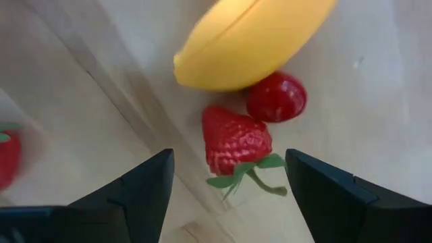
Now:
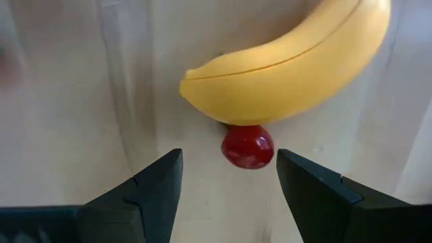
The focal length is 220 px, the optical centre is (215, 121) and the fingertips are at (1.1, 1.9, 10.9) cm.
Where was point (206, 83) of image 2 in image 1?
[196, 60]
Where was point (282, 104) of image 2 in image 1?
[279, 45]
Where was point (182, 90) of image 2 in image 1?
[179, 79]
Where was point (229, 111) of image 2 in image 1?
[232, 77]
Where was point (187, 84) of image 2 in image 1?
[181, 71]
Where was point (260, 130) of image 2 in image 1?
[281, 75]
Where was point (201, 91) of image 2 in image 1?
[194, 71]
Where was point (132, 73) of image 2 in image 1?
[125, 84]
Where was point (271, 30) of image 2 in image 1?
out of view
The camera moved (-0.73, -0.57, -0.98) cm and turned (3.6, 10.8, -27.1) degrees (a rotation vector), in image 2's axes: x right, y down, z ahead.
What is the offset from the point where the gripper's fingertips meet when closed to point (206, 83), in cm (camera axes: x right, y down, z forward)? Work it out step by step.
In image 1: (196, 60)
Lens distortion: small
With the camera's turn undone = (196, 60) rotated by (-3.6, -10.8, 27.1) degrees = (183, 61)
Parallax in x = 183 − 206 = -23 px
Pixels from centre = 183 − 215 = -32 px
Depth = (focal length × move right − pixels from centre × move ahead) / parallax = (220 × (-0.73) − (-32) × (-0.98)) / (-23) = (-160.6 − 31.36) / (-23) = -191.96 / (-23) = 8.3 cm
Right of the camera = (x − centre x) × depth / focal length = (206 − 215) × 8.3 / 220 = -0.3 cm
Down from the camera = (y − centre y) × depth / focal length = (83 − 121) × 8.3 / 220 = -1.4 cm
From the fingertips = (right, down, depth) − fingertips = (-0.3, -1.4, 8.3) − (1.1, 1.9, 10.9) = (-1.4, -3.3, -2.6) cm
Between the fingers? no
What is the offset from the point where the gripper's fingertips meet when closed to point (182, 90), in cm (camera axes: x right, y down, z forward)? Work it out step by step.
In image 1: (179, 79)
Lens distortion: small
With the camera's turn undone = (179, 79) rotated by (-3.6, -10.8, 27.1) degrees = (158, 69)
Parallax in x = 158 − 182 = -24 px
Pixels from centre = 158 − 215 = -57 px
Depth = (focal length × move right − pixels from centre × move ahead) / parallax = (220 × (-0.73) − (-57) × (-0.98)) / (-24) = (-160.6 − 55.86) / (-24) = -216.46 / (-24) = 9.0 cm
Right of the camera = (x − centre x) × depth / focal length = (182 − 215) × 9.0 / 220 = -1.4 cm
Down from the camera = (y − centre y) × depth / focal length = (90 − 121) × 9.0 / 220 = -1.3 cm
From the fingertips = (right, down, depth) − fingertips = (-1.4, -1.3, 9.0) − (1.1, 1.9, 10.9) = (-2.5, -3.2, -1.9) cm
Between the fingers? no
